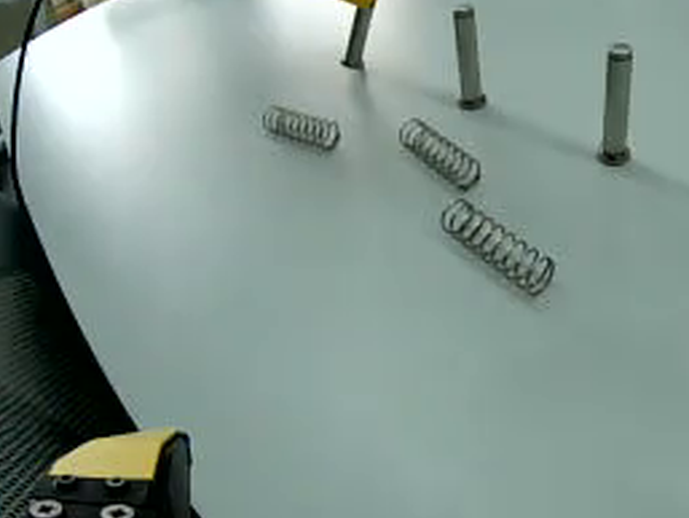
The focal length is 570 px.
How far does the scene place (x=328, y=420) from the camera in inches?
7.43

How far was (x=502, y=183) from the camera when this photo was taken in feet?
0.832

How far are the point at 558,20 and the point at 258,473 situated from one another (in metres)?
0.367

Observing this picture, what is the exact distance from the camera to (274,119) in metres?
0.328

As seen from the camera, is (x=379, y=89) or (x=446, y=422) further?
(x=379, y=89)

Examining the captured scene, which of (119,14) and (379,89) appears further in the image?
(119,14)

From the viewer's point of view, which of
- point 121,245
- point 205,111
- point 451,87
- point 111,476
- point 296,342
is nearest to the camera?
point 111,476

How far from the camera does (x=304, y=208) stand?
10.74 inches

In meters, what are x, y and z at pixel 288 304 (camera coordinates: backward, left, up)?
(-0.231, 0.023, -0.019)

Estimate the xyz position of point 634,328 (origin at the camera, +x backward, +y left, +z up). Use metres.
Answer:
(-0.181, -0.100, -0.027)

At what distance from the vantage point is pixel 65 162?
371mm

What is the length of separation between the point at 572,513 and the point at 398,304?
0.103m

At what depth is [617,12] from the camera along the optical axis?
14.45 inches

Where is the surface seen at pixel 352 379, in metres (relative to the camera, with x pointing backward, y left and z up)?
(-0.198, -0.002, -0.042)

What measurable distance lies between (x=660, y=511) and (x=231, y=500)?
13.1cm

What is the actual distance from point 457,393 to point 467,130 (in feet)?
0.519

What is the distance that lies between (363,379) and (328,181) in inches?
4.72

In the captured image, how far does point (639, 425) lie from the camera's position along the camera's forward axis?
0.513 feet

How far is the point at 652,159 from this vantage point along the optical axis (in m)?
0.240

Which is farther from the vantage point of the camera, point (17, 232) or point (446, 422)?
point (17, 232)

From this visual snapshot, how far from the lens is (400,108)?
1.051ft

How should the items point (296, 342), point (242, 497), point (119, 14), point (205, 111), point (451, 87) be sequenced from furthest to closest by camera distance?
1. point (119, 14)
2. point (205, 111)
3. point (451, 87)
4. point (296, 342)
5. point (242, 497)

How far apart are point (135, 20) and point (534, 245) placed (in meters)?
0.575
